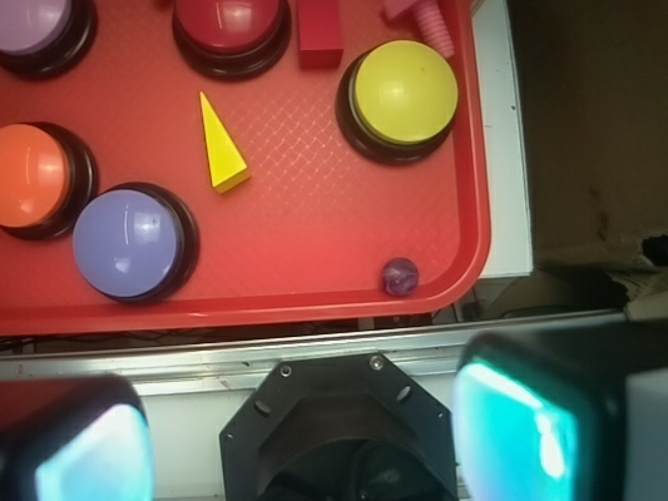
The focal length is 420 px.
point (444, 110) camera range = 27.1 centimeters
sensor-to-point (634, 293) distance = 31.0 centimeters
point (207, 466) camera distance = 27.1 centimeters
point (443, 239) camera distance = 30.1 centimeters
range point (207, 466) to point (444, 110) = 28.6 centimeters
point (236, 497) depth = 24.6 centimeters
